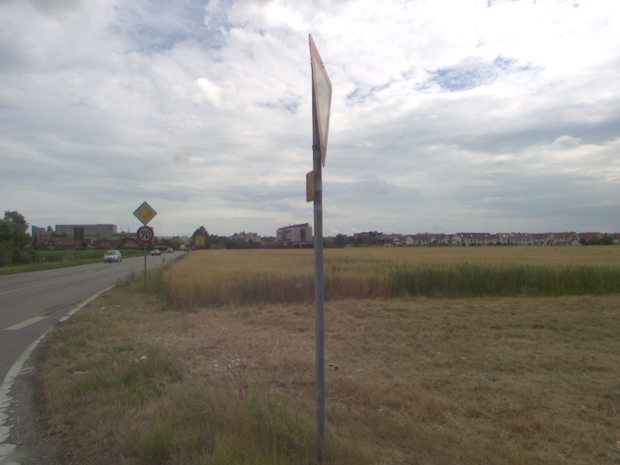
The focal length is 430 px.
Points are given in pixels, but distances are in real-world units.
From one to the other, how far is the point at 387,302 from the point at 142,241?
8.60 metres

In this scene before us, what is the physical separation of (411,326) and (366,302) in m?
2.98

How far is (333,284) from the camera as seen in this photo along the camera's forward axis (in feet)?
43.6

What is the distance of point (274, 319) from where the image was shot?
365 inches

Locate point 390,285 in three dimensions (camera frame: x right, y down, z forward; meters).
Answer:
(2.49, 1.58, 13.47)

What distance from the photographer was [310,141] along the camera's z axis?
3.01 meters

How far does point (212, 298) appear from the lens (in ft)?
39.0

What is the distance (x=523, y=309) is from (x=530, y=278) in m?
4.51

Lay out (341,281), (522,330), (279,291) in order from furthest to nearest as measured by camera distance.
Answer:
(341,281), (279,291), (522,330)

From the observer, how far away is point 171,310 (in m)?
11.5

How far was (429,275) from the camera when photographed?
14.6m

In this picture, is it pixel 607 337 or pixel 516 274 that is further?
pixel 516 274

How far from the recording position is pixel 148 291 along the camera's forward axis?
14.4 m

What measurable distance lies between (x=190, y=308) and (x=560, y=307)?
9793 millimetres

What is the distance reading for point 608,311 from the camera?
37.1ft

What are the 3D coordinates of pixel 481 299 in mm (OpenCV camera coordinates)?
(5285, 1991, 13561)

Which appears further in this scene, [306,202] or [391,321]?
[391,321]

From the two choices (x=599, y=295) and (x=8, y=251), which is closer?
(x=599, y=295)

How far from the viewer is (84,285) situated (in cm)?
1771

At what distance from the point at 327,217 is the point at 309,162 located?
1.28 feet

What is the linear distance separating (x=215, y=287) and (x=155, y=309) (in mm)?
2078

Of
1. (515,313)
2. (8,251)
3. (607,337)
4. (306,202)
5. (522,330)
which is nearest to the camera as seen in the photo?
(306,202)

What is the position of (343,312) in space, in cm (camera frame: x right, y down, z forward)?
(78, 184, 1032)
